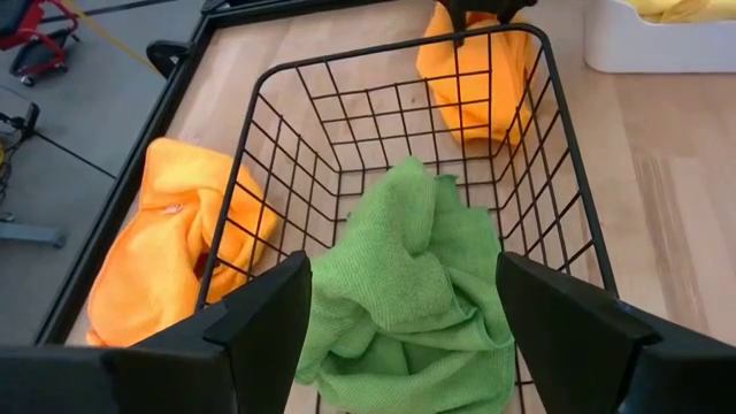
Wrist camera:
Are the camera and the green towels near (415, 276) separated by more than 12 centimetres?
yes
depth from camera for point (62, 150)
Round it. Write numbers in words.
two hundred seven centimetres
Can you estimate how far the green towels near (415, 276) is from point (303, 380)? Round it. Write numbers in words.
twelve centimetres
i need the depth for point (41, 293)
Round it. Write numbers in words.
one hundred sixty centimetres
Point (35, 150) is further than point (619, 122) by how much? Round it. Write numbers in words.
one hundred eighty-one centimetres
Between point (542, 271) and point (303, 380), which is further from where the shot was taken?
point (303, 380)
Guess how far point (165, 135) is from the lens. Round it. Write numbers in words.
fifty centimetres
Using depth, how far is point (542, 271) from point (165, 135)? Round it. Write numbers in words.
fifty-three centimetres
